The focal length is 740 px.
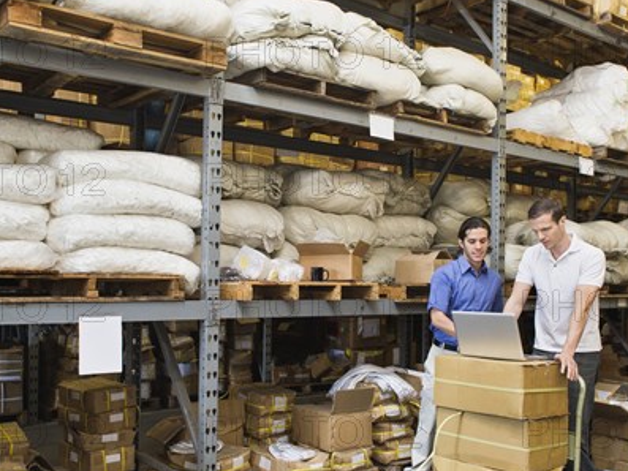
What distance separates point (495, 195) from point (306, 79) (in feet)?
7.13

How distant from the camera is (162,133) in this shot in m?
5.18

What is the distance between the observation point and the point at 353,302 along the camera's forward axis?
17.8 ft

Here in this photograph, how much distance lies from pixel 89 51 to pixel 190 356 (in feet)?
17.3

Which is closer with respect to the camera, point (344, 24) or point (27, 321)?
point (27, 321)

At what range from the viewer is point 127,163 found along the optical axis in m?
4.43

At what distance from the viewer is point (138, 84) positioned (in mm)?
4532

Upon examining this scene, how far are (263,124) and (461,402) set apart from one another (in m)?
3.57

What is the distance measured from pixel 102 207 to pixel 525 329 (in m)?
5.91

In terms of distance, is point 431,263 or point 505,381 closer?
point 505,381

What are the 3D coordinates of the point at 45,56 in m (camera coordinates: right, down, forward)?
(-1.45, -0.97, 4.18)

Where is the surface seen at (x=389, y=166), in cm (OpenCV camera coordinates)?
(80, -72, 780)

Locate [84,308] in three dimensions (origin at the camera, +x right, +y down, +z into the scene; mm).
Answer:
(-1265, 409, 4193)

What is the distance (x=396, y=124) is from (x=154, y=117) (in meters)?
1.82

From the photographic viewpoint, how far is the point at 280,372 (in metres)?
8.98

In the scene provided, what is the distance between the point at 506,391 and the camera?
3953 mm

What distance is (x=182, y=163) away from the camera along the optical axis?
467 centimetres

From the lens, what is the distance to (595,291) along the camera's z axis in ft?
15.3

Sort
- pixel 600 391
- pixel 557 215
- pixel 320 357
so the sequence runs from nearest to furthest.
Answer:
pixel 557 215 → pixel 600 391 → pixel 320 357

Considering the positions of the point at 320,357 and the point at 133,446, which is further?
the point at 320,357

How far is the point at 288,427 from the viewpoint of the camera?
5580mm

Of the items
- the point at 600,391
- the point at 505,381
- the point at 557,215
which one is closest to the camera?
the point at 505,381

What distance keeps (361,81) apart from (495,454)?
2.75 meters
